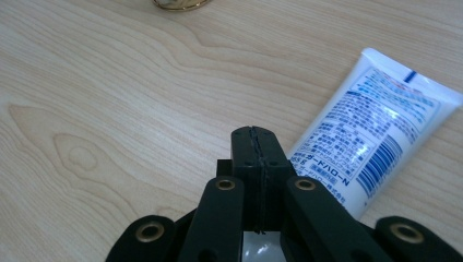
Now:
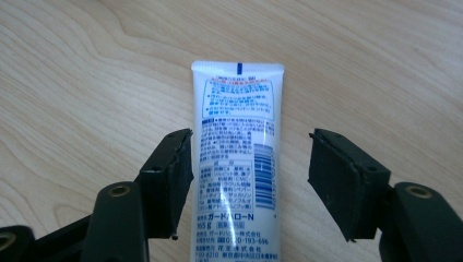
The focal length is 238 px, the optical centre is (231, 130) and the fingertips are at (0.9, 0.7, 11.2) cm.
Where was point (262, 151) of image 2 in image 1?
[391, 145]
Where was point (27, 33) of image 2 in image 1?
[114, 54]
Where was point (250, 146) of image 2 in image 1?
[382, 134]
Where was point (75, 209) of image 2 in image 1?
[177, 211]
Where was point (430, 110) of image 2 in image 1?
out of view
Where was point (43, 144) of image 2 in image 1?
[138, 150]
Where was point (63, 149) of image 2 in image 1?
[158, 153]
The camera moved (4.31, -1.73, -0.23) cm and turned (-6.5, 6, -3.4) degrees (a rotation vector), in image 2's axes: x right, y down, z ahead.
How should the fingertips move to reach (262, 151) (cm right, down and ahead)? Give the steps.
In image 1: (391, 145)
Lens distortion: small
Without the rotation = (391, 145) rotated by (6.5, -6, 3.4) degrees = (356, 126)
Shift in x = 356 - 262 = 94 px
Pixels from centre = 356 - 231 = 125 px
Depth = (focal length × move right - pixels from centre × move ahead) / shift = (238 × 4.31 - 125 × (-0.23)) / 94 = (1025.78 - (-28.75)) / 94 = 1054.53 / 94 = 11.2 cm
Right of the camera = (x - centre x) × depth / focal length = (262 - 231) × 11.2 / 238 = 1.5 cm
Down from the camera = (y - centre y) × depth / focal length = (151 - 130) × 11.2 / 238 = 1.0 cm
From the fingertips = (right, down, depth) - fingertips = (1.5, 1.0, 11.2) - (0.9, 0.7, 11.2) = (0.6, 0.3, 0.0) cm
Is that point where the fingertips would close? yes
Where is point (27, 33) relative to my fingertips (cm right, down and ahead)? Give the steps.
In image 1: (114, 54)
Lens distortion: small
Without the rotation = (114, 54) rotated by (6.5, -6, 3.4) degrees = (81, 9)
Shift in x = 81 - 27 = 54 px
Pixels from centre = 81 - 231 = -150 px
Depth = (focal length × move right - pixels from centre × move ahead) / shift = (238 × 4.31 - (-150) × (-0.23)) / 54 = (1025.78 - 34.5) / 54 = 991.28 / 54 = 18.4 cm
Right of the camera = (x - centre x) × depth / focal length = (27 - 231) × 18.4 / 238 = -15.8 cm
Down from the camera = (y - centre y) × depth / focal length = (33 - 130) × 18.4 / 238 = -7.5 cm
From the fingertips = (right, down, depth) - fingertips = (-15.8, -7.5, 18.4) - (0.9, 0.7, 11.2) = (-16.7, -8.2, 7.2) cm
Is that point where the fingertips would close? no
